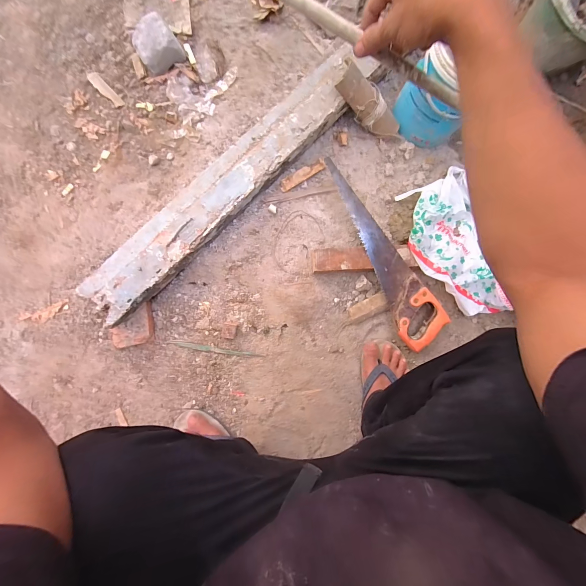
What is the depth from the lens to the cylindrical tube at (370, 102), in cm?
67.1
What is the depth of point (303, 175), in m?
0.67
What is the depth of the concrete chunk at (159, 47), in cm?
70.2
